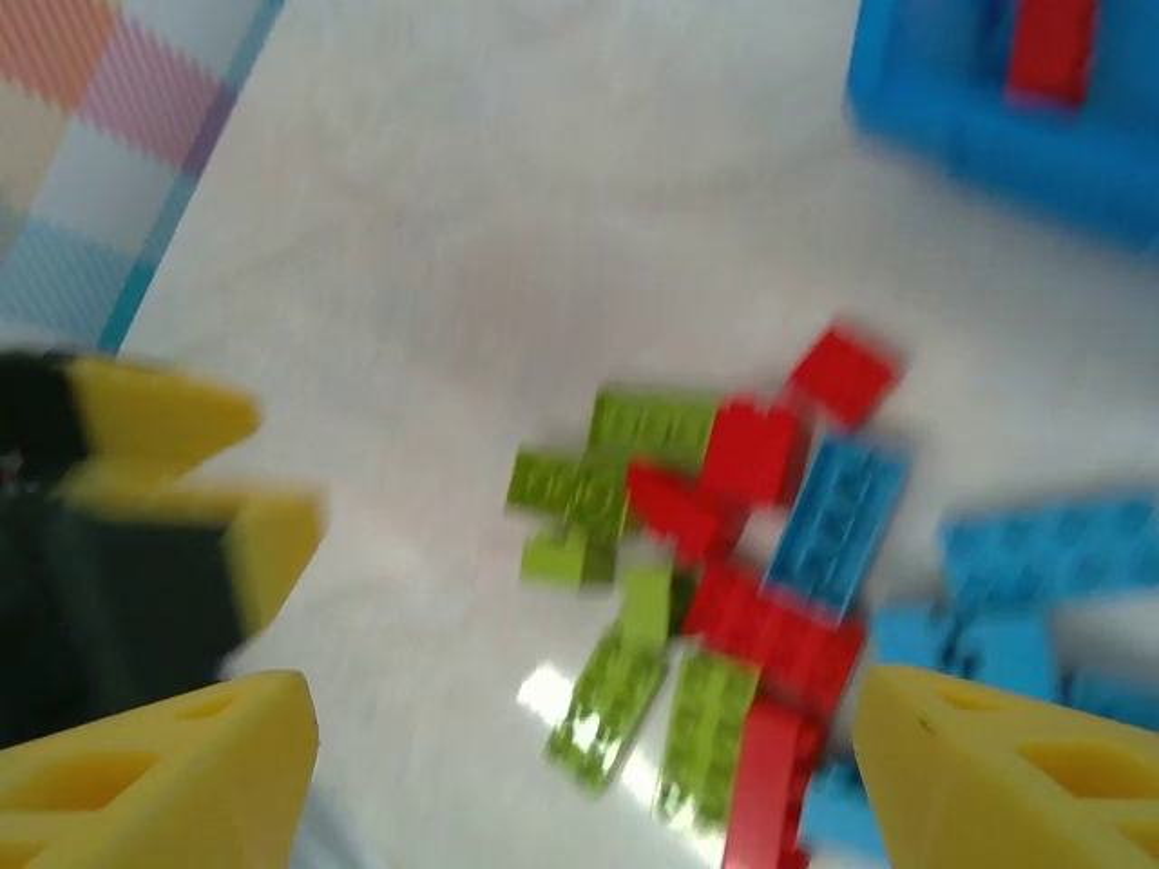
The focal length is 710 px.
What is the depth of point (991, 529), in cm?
23.9
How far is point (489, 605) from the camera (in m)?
0.359
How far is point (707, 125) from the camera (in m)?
0.350
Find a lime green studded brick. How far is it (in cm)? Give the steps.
Position in the image: (618, 687)
Endpoints: (573, 695), (638, 727)
Size in pixels = sqrt((638 - 573)^2 + (727 - 695)^2) = 72 px
Actual size: about 3.2 cm
Depth = focal length * actual size / size in pixels = 710 * 3.2 / 72 = 31.6 cm
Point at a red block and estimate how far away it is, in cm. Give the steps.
Position in the image: (757, 444)
Endpoints: (744, 504), (769, 408)
Size in pixels = sqrt((769 - 744)^2 + (504 - 408)^2) = 99 px
Actual size: about 3.8 cm
Depth = focal length * actual size / size in pixels = 710 * 3.8 / 99 = 27.3 cm
